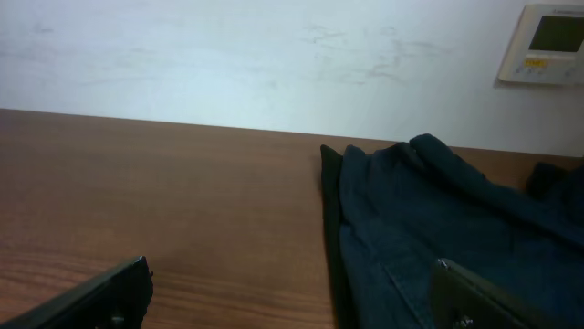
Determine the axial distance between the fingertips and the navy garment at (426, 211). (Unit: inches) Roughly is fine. 10 inches.
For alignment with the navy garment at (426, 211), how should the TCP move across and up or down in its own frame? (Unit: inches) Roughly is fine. Right: 7 inches, down: 6 inches.
